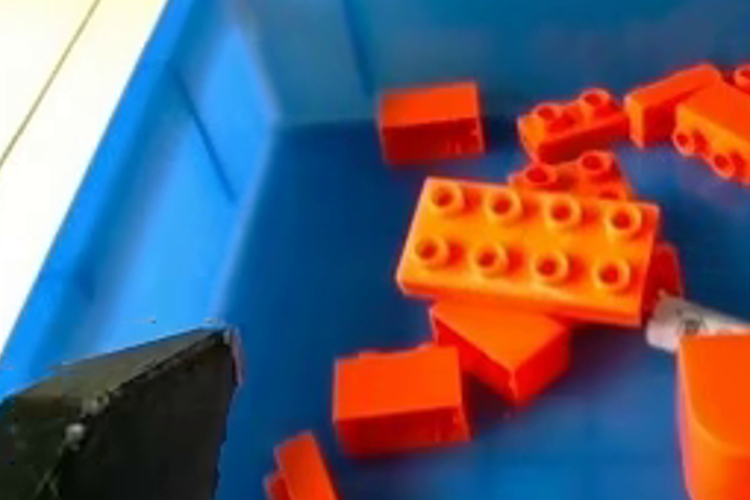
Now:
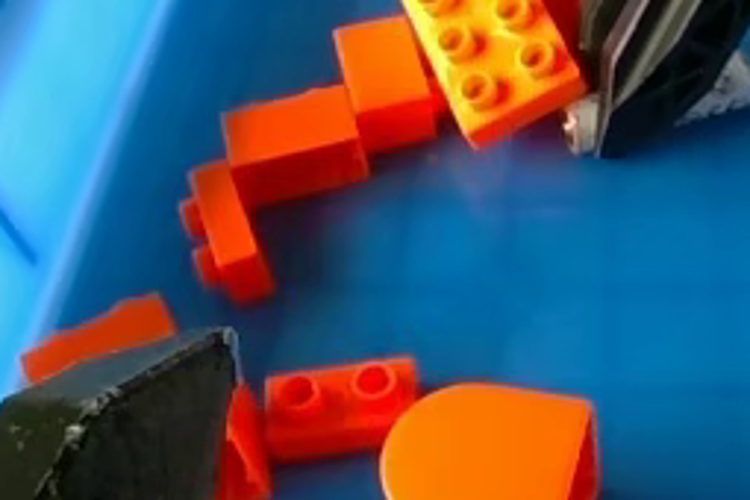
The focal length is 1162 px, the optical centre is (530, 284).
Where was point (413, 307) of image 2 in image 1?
out of view
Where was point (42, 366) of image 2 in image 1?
out of view
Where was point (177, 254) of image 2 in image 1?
out of view
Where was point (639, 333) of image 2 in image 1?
out of view
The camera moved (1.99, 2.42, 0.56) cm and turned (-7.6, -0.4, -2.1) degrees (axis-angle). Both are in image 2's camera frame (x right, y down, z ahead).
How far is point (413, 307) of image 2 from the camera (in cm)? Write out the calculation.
Same point in image 1: out of view, so can't triangulate
Estimated depth ≈ 24.7 cm
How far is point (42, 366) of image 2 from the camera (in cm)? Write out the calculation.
Same point in image 1: out of view, so can't triangulate
Estimated depth ≈ 22.7 cm
